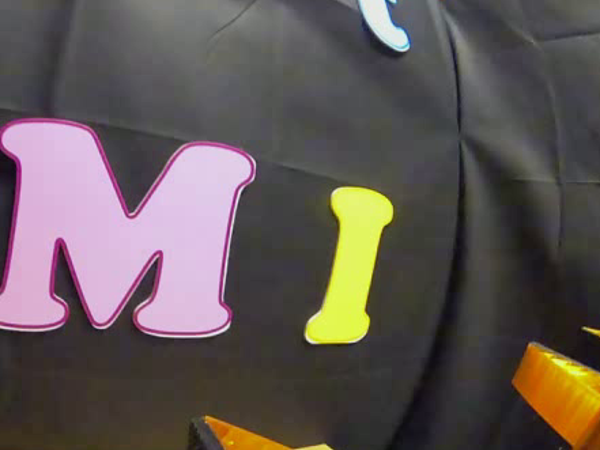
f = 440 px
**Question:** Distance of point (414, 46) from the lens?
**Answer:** 103.8 centimetres.

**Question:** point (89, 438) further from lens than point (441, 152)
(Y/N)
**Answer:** N.

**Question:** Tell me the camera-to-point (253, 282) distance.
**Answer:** 66.1 centimetres.

